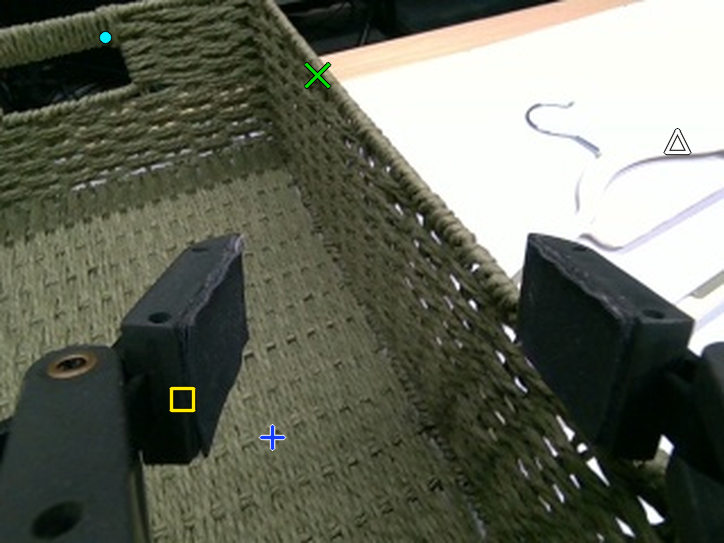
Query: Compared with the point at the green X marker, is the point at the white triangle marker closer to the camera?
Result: no
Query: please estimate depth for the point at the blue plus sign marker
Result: Approximately 24cm.
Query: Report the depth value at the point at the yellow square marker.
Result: The depth is 8cm.
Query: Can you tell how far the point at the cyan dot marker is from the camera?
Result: It's roughly 30cm from the lens.
